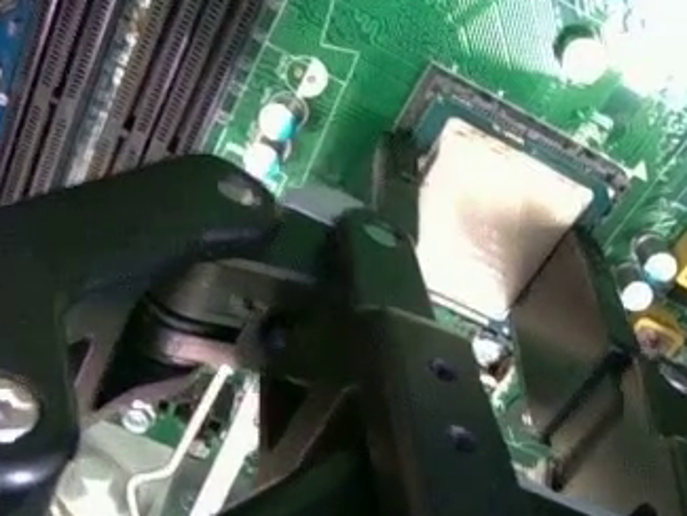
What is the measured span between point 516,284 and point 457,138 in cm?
3.1

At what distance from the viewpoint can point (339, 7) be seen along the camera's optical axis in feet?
0.464

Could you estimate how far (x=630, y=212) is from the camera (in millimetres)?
155

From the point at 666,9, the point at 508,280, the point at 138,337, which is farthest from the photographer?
the point at 508,280

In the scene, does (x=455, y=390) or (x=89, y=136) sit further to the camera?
(x=89, y=136)

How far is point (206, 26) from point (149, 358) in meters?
0.061

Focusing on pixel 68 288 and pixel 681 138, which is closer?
pixel 68 288

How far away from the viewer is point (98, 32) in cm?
14.2

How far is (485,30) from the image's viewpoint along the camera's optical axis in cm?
14.1

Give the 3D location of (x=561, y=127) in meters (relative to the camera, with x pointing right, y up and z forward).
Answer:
(0.039, 0.023, 0.148)

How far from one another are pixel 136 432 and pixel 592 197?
0.376ft

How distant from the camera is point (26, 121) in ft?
0.493

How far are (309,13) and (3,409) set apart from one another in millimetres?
94

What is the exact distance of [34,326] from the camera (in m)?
0.076

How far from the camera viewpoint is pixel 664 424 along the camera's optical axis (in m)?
0.108

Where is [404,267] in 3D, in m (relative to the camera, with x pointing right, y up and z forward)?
(0.008, -0.001, 0.111)

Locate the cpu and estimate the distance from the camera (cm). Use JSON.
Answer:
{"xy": [487, 206], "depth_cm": 15.0}

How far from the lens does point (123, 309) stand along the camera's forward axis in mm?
95
